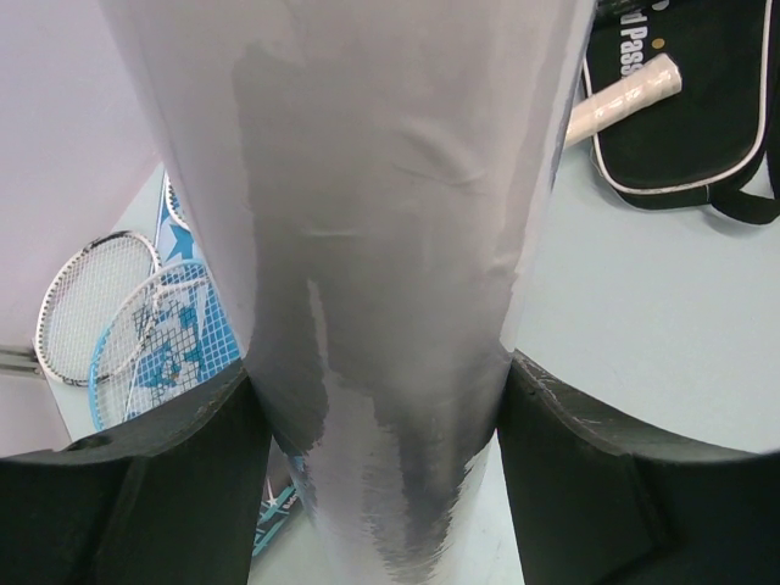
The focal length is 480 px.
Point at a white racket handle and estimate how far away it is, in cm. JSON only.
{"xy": [656, 82], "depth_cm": 33.7}
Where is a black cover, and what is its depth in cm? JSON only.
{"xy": [702, 137], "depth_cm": 32.9}
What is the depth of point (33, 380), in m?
0.70
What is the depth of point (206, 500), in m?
0.09
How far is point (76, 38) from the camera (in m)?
0.52
